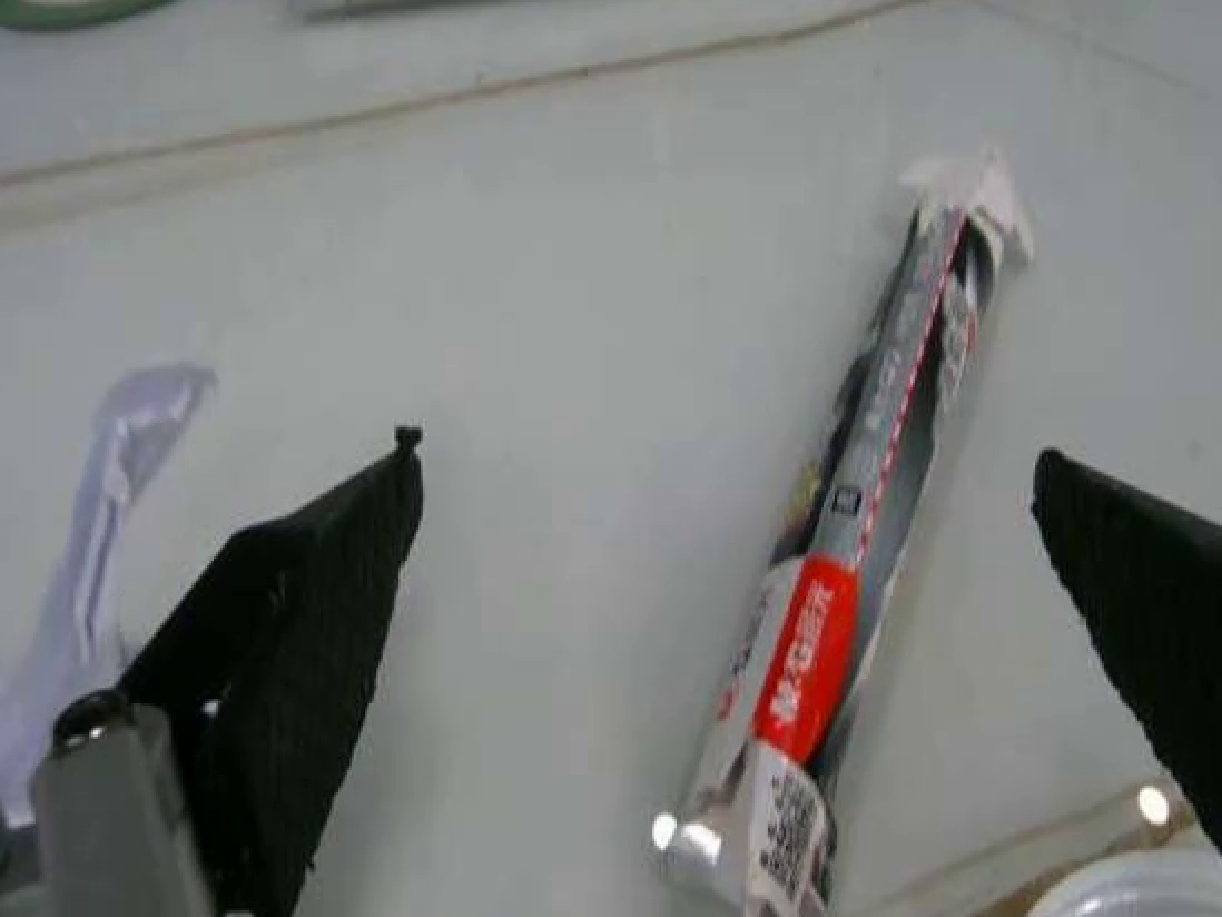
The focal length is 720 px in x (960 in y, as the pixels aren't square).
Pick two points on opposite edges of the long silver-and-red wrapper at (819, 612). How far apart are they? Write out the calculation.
Actual size ≈ 21.7 cm
Opposite edges: (730, 899), (961, 162)
Size in pixels = √((961 - 730)² + (899 - 162)²) = 772 px
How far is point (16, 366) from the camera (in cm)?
28.5
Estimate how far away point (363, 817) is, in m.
0.19
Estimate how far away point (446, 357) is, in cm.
26.4
